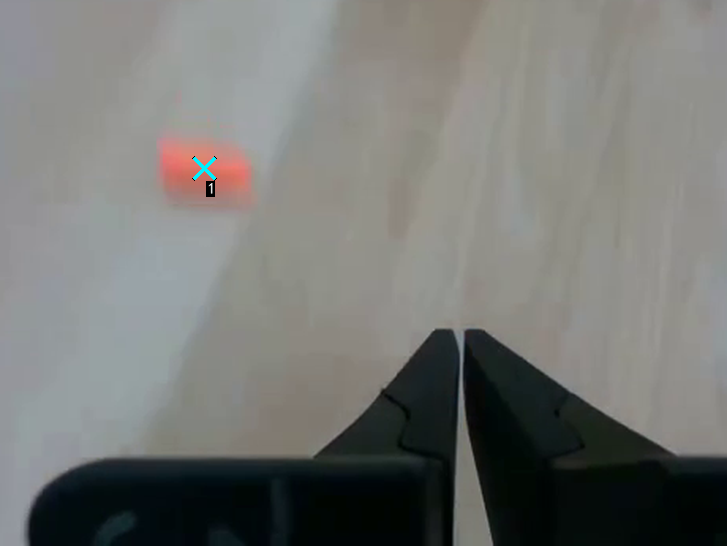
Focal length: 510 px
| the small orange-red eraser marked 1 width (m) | 0.026 |
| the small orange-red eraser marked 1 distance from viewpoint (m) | 0.149 |
